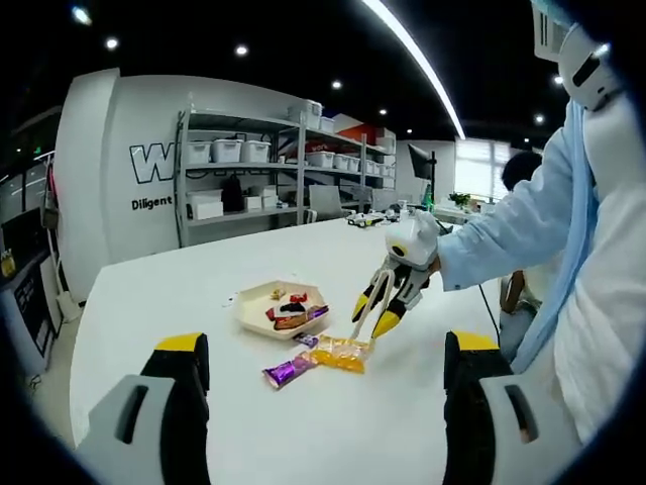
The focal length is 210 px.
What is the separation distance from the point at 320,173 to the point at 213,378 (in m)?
3.804

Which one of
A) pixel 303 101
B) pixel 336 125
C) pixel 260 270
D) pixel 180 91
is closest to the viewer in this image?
pixel 260 270

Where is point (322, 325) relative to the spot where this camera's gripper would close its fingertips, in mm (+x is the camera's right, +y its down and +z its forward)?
(-7, 127, 305)

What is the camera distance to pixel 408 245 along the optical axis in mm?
294

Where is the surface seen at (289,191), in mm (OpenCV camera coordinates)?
(-596, -796, 3267)

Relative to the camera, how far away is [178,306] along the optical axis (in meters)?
0.433

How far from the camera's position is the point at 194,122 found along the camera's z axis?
5.827ft

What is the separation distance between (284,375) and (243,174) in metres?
2.853

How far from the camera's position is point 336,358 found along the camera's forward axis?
323 millimetres

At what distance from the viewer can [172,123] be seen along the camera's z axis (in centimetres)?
176.6

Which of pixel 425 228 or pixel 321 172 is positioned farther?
pixel 321 172

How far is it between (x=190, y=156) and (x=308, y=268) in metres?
1.839

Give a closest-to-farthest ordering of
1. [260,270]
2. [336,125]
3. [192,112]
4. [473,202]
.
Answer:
[260,270]
[192,112]
[473,202]
[336,125]

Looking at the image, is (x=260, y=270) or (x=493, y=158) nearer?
(x=260, y=270)

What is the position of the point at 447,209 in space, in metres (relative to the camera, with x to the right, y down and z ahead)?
(2.124, -0.571, 3.306)

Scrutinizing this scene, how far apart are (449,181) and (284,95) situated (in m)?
4.828

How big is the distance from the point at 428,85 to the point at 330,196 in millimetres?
2806

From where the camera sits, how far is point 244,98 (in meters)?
2.411

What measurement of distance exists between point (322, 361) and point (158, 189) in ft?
8.501

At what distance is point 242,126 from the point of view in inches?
92.21

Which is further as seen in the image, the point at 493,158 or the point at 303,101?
the point at 493,158

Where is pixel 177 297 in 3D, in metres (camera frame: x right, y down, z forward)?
(-0.415, 0.153, 0.471)

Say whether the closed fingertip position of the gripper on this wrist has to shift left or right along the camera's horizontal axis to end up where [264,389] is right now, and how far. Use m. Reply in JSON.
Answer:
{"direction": "left", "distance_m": 0.092}

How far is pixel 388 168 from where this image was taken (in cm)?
473.8

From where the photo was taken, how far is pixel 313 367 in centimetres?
31.3

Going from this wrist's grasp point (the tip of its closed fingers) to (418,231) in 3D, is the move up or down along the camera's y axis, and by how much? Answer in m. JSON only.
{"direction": "up", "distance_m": 0.065}

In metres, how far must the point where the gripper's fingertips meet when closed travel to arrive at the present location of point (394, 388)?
0.251
